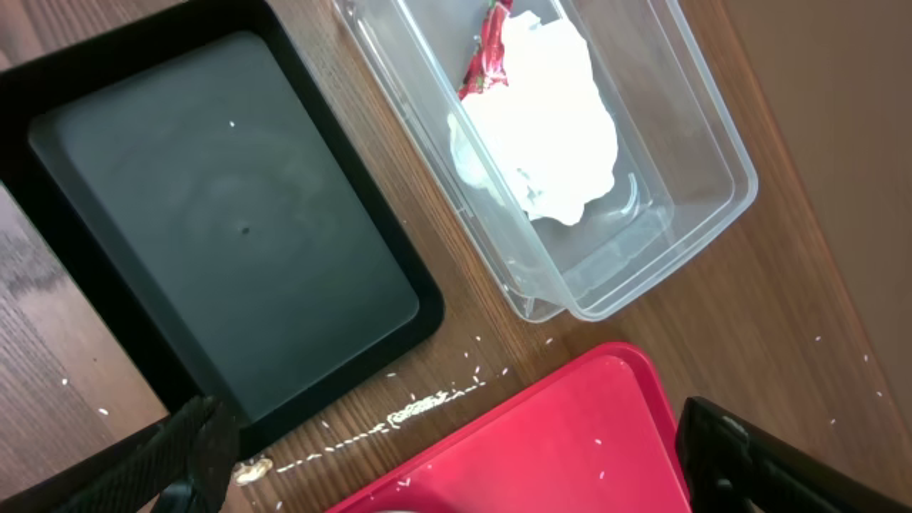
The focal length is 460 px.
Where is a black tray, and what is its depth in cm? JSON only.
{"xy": [185, 175], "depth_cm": 32.1}
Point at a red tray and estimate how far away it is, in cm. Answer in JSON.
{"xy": [567, 451], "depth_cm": 40.5}
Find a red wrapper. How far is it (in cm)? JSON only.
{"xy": [486, 73], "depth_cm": 36.1}
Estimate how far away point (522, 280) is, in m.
0.39
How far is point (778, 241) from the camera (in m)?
0.49
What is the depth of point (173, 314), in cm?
31.8
